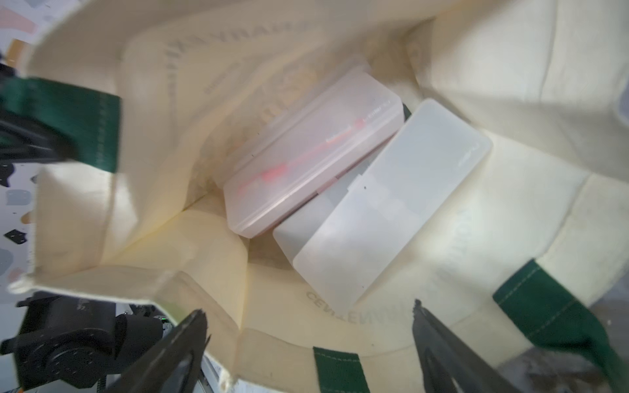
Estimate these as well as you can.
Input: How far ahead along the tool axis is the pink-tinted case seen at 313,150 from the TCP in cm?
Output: I'd say 15.0 cm.
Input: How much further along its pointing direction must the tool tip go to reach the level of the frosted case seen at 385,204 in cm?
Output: Looks like 11.6 cm.
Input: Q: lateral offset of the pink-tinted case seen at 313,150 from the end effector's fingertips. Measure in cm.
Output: Close to 0.2 cm right.
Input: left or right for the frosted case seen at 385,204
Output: Easy: right.
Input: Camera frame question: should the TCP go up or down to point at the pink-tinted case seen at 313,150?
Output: Up, in the image.
